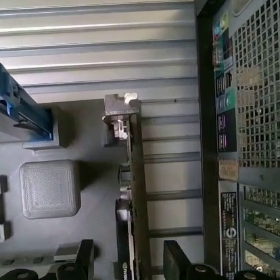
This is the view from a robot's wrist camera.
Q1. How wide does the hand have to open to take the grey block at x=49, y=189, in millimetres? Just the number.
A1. 29

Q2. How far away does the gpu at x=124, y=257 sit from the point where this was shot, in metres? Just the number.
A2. 0.200

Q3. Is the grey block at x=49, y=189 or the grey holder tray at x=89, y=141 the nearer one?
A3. grey block

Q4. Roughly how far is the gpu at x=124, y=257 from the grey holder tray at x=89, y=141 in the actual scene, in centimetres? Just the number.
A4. 12.2

